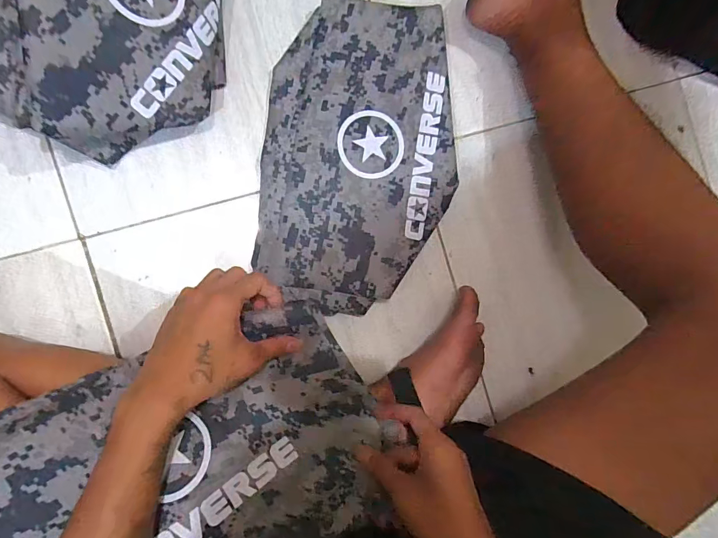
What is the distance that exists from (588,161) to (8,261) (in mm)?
650

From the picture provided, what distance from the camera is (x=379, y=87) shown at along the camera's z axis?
49.6 centimetres

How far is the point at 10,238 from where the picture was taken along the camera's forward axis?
0.42m

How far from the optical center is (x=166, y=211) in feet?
1.50

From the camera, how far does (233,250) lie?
470mm

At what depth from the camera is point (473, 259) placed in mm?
542

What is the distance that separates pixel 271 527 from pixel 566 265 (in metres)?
0.46

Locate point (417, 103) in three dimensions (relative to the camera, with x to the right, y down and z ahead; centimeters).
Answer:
(6.9, -19.7, 50.3)

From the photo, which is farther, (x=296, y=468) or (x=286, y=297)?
(x=286, y=297)

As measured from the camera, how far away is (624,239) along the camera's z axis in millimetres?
455

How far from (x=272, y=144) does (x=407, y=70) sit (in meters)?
0.18

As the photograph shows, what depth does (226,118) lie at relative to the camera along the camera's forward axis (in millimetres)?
479

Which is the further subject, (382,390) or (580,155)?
(580,155)

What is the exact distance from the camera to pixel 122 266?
0.44m

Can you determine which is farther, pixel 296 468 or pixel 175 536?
pixel 296 468

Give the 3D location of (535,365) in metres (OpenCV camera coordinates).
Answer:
(0.224, 0.124, 0.539)

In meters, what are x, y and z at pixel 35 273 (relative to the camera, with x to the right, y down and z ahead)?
(-0.356, 0.006, 0.427)

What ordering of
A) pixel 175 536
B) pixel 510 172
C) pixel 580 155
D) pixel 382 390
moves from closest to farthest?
pixel 175 536 → pixel 382 390 → pixel 580 155 → pixel 510 172

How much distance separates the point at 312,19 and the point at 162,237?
1.020 feet

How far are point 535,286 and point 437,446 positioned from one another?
0.27m

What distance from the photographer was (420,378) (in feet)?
1.48

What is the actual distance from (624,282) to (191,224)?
18.85 inches

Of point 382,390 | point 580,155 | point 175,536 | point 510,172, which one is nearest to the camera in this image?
point 175,536
